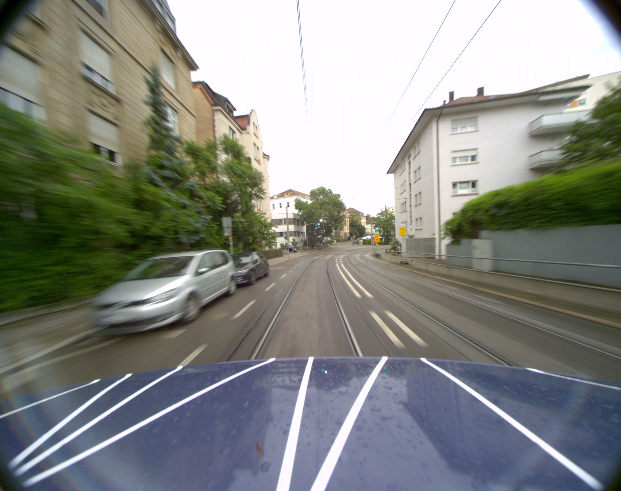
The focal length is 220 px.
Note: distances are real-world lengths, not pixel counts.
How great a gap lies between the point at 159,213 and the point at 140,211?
124 cm

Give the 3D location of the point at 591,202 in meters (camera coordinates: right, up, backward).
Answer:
(7.83, 1.26, -6.10)

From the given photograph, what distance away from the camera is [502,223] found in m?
9.15

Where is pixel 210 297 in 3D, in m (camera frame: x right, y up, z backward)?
(-2.73, -1.34, -5.89)

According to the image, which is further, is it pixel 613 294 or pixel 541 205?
pixel 541 205

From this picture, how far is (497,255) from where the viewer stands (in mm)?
9501

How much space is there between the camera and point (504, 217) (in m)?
9.03

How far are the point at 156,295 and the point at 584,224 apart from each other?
37.5ft

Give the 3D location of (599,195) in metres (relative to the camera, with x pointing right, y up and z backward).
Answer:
(7.86, 1.43, -5.95)

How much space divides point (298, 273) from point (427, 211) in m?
16.7

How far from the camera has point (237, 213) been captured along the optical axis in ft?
60.0

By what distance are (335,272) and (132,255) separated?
10157mm

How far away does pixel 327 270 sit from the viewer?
1496cm

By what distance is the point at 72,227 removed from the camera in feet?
21.3

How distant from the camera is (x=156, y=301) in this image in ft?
13.7

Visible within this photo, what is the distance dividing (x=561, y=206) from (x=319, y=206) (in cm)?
4710

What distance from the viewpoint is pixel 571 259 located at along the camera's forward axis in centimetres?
671

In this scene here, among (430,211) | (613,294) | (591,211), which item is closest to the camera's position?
(613,294)

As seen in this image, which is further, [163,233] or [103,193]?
[163,233]

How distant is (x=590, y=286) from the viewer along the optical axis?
6268 mm

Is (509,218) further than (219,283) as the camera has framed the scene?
Yes

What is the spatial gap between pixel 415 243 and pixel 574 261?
46.9ft

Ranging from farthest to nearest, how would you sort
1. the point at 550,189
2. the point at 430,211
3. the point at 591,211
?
the point at 430,211, the point at 550,189, the point at 591,211
